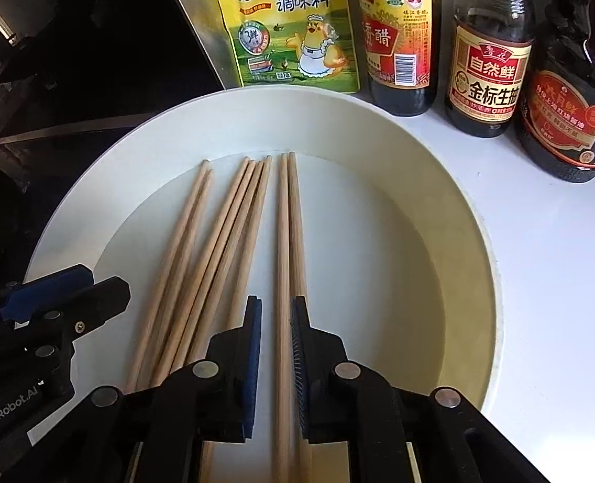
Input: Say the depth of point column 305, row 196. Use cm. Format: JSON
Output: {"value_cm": 21.7}
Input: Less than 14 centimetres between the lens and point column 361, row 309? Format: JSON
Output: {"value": false}
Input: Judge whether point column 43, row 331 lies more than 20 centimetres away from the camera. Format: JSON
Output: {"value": false}
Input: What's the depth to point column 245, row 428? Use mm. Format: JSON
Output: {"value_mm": 69}
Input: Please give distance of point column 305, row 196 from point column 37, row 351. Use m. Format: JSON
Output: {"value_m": 0.181}
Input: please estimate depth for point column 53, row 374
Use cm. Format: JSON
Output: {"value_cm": 6.7}
